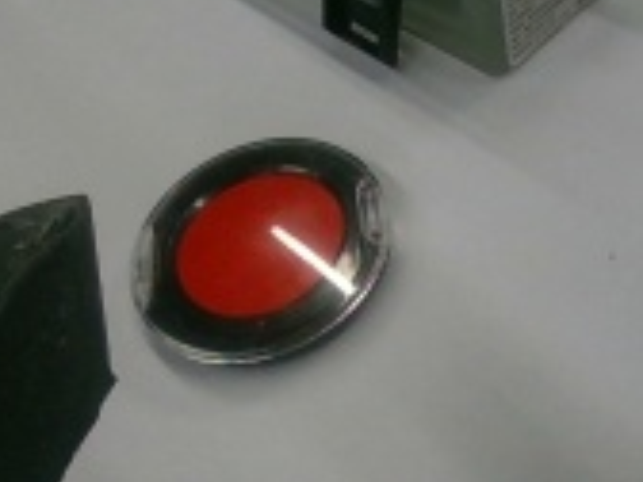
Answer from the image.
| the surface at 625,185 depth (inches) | 7 |
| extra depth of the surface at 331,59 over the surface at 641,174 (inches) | 2 |
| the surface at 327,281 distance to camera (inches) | 7 |
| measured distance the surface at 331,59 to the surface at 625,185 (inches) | 4 |
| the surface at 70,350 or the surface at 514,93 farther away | surface at 514,93 |
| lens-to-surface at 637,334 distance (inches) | 6 |
